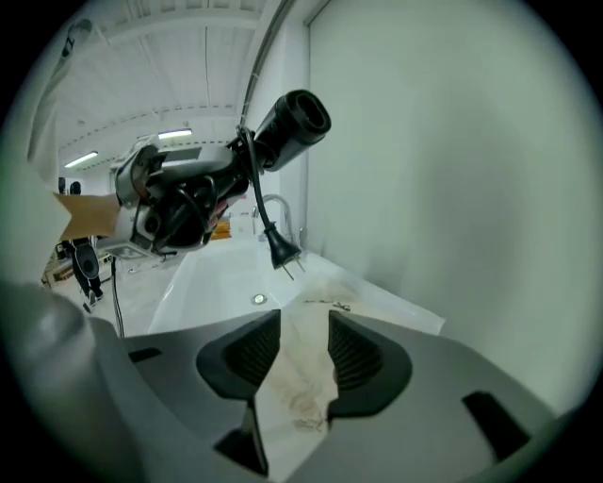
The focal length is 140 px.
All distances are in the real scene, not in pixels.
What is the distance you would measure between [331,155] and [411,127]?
1.173 ft

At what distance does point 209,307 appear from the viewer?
43.1 centimetres

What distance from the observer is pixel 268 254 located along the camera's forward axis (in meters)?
0.667

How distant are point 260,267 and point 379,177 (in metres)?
0.667

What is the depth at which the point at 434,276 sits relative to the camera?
0.290 meters

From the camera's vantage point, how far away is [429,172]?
0.272 metres

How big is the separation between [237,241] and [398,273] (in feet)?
2.882

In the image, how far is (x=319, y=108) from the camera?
12.5cm

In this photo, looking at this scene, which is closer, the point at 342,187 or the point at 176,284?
the point at 176,284

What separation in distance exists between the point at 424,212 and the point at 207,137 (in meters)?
4.881

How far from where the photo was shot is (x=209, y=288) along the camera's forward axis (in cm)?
53.7

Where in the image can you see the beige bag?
[300, 383]

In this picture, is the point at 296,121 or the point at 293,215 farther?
the point at 293,215

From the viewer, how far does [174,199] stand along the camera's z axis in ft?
0.340

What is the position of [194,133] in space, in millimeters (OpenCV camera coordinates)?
(-2841, -2766, 2606)

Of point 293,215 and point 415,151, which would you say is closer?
point 415,151

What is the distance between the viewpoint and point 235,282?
2.112 ft

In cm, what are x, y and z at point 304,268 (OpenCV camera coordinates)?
(0.0, 9.8, 49.8)
